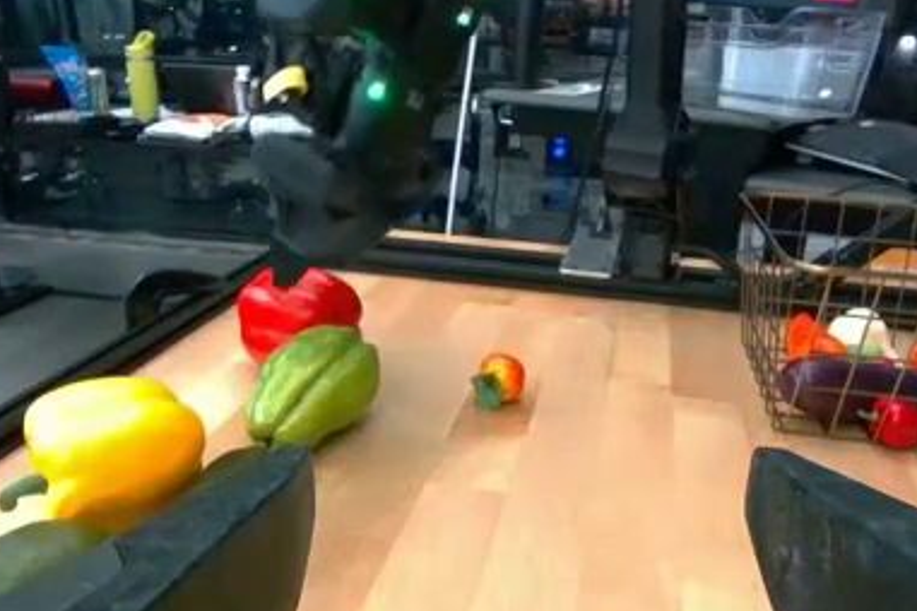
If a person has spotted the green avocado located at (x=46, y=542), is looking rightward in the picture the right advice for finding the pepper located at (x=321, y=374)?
yes
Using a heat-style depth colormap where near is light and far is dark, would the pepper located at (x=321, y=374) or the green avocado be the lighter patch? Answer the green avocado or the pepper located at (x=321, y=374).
the green avocado
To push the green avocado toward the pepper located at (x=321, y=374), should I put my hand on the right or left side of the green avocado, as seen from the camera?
left
